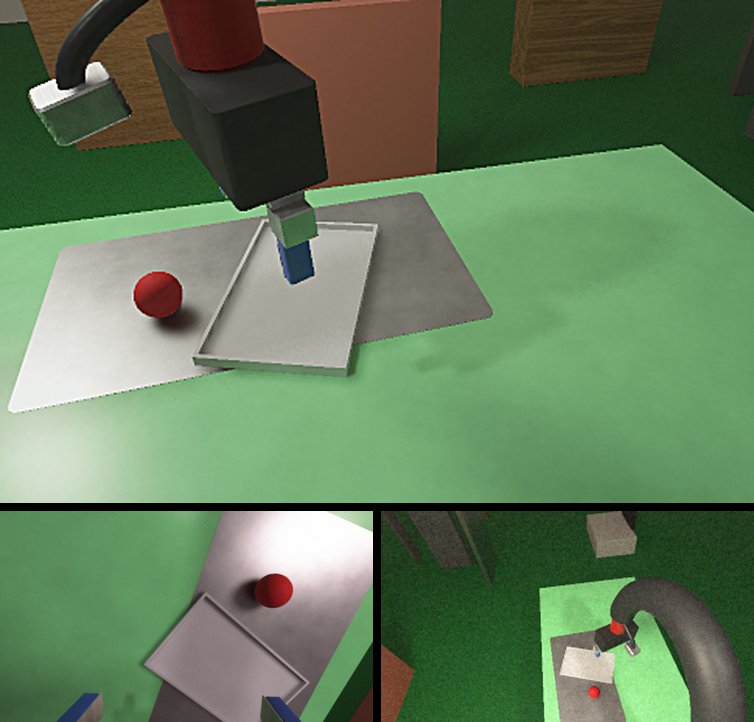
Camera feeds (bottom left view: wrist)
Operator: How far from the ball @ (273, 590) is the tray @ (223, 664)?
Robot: 0.123 m.
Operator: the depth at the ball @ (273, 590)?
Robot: 0.197 m.
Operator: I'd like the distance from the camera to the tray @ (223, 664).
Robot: 0.254 m.
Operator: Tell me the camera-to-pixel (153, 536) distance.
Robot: 0.218 m.
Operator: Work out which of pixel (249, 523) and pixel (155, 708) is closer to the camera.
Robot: Pixel (249, 523).
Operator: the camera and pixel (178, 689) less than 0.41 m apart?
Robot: Yep.
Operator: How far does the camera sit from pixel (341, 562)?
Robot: 0.235 m.
